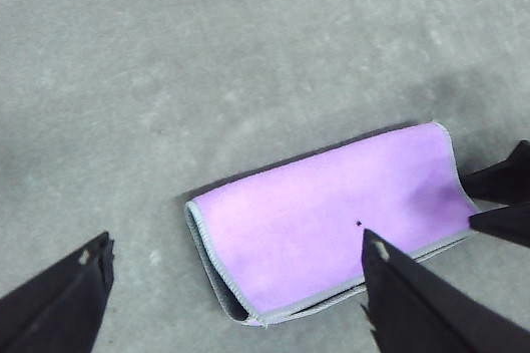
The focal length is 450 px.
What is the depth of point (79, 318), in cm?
9.9
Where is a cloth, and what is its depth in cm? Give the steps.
Pixel: (330, 218)
Edges: (311, 155), (358, 285)
Apparent size = √((358 − 311)² + (285 − 155)²) = 138 px
Real size ≈ 10.7 cm
Depth = focal length × real size / apparent size = 450 × 10.7 / 138 = 34.9 cm
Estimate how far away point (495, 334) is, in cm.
7.8
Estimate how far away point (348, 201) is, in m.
0.38
